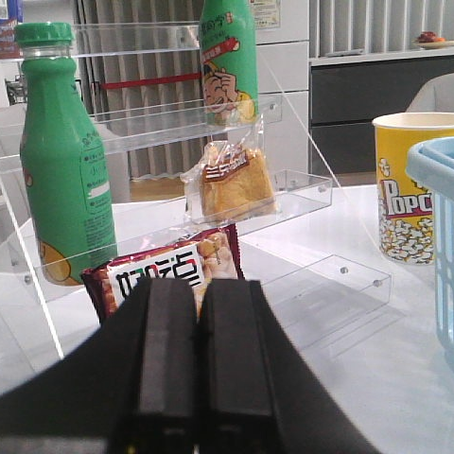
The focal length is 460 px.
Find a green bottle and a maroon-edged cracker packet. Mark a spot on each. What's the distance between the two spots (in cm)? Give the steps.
Green bottle: at (65, 161), depth: about 35.3 cm
Maroon-edged cracker packet: at (166, 270), depth: about 37.1 cm
Gap across the image: about 11.4 cm
Depth gap = 37.1 - 35.3 = 1.8 cm
Total distance = sqrt(gap across the image^2 + depth gap^2) = sqrt(11.4^2 + 1.8^2) = 11.5 cm
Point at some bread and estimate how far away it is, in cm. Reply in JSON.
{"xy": [235, 181], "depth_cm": 47.3}
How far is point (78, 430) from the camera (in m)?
0.06
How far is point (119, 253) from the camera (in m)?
0.39
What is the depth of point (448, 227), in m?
0.36
